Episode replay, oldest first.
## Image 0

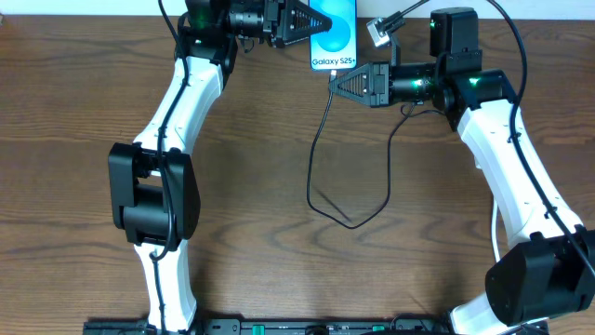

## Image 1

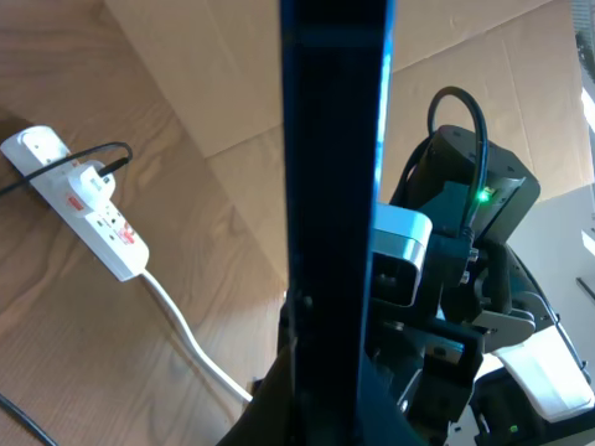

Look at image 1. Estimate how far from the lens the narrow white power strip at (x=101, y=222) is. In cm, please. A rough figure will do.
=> 50
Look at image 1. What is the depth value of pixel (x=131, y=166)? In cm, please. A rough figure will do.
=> 66
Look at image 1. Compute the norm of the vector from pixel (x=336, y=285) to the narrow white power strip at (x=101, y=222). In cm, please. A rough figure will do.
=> 51
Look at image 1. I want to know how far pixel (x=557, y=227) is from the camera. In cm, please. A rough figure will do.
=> 343
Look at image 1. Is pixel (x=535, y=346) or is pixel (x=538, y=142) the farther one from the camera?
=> pixel (x=538, y=142)
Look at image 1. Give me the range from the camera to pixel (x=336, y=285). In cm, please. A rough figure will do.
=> 6
